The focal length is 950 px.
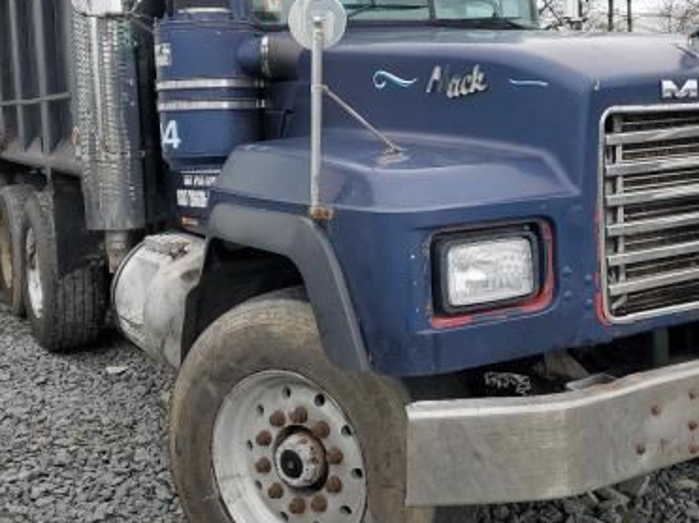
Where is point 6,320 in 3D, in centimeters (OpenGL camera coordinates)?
(-264, -45, -754)

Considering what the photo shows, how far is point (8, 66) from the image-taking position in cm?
769

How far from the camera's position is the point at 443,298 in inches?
97.7

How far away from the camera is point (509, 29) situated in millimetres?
4207

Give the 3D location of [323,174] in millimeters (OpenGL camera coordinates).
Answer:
(-77, 260, -2809)

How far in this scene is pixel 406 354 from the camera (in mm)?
2470

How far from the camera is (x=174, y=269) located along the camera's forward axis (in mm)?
4279

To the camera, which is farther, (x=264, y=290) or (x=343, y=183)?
(x=264, y=290)

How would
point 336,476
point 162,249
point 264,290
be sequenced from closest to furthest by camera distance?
1. point 336,476
2. point 264,290
3. point 162,249

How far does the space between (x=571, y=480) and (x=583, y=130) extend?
3.13 ft

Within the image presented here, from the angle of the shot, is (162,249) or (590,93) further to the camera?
(162,249)

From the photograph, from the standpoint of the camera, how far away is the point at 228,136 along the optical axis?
390 cm

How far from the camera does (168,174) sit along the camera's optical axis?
4845 millimetres

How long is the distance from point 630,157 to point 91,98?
9.44 ft

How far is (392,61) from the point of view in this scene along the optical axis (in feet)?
10.7

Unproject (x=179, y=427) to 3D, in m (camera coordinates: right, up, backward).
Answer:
(-0.58, -0.57, -3.32)

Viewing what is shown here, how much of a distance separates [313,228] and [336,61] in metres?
1.02

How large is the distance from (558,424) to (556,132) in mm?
832

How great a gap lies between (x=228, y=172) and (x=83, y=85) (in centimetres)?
165

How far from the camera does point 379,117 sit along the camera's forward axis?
332 cm

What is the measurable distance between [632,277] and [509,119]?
1.95 feet

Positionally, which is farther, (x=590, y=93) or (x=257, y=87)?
(x=257, y=87)

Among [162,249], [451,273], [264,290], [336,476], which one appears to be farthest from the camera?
[162,249]
